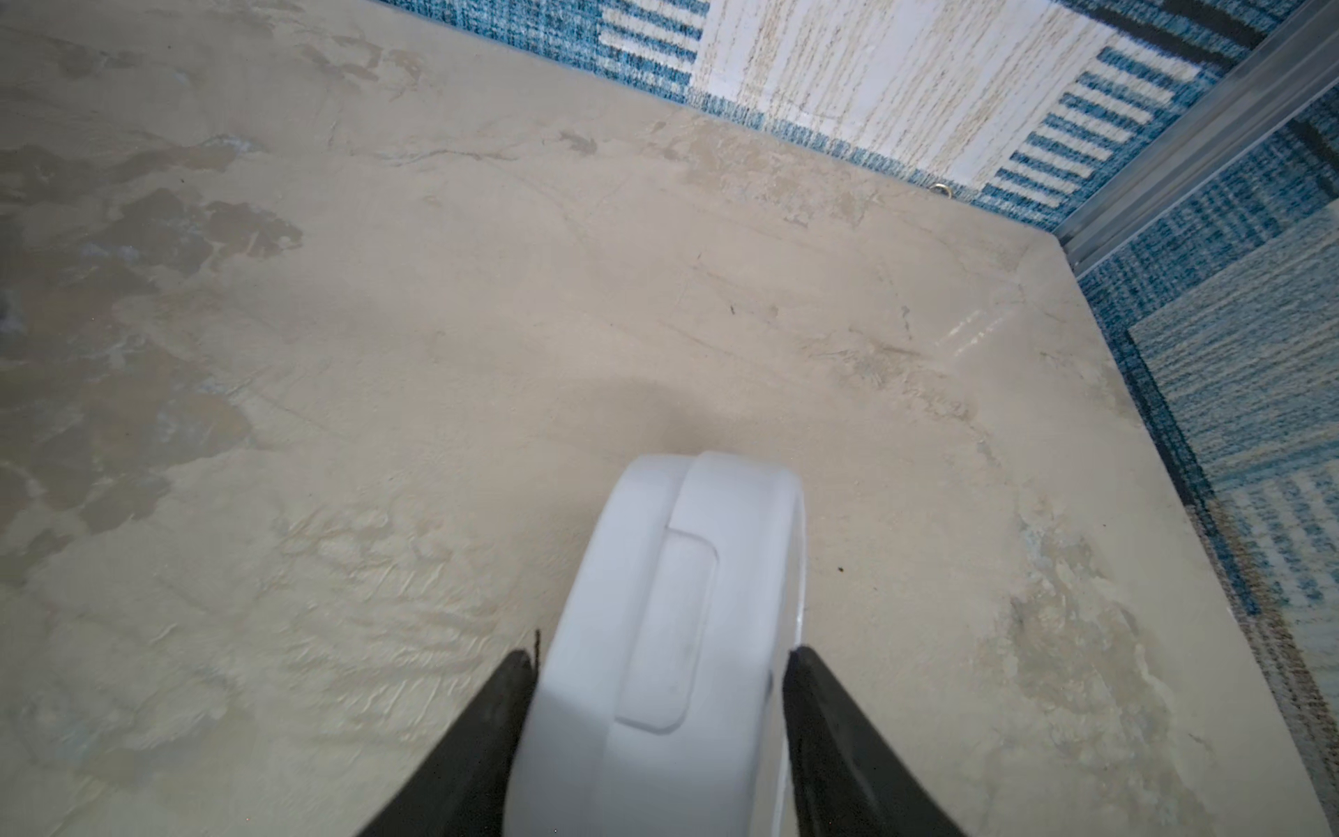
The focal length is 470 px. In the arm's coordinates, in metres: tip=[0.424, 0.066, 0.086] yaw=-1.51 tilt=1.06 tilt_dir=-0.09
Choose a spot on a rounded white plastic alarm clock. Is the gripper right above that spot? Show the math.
Rounded white plastic alarm clock: at (675, 580)
Spot straight below the gripper: (664, 682)
Gap right in the image ≈ -0.003 m
Gap up in the image ≈ 0.014 m
Image right, in the arm's axes = (cos(yaw), sin(yaw)) = (cos(-1.51), sin(-1.51)) = (0.061, -0.998)
Image up, in the arm's axes = (-sin(yaw), cos(yaw)) = (0.998, 0.061)
Move = gap right × image right + gap up × image up = -0.003 × (0.061, -0.998) + 0.014 × (0.998, 0.061) = (0.014, 0.004) m
Target = tip + move = (0.424, 0.066) + (0.014, 0.004) = (0.438, 0.070) m
Length of the move = √(0.014² + 0.004²) = 0.015 m
Lined up (within 0.02 m)? 0.015 < 0.02, so yes
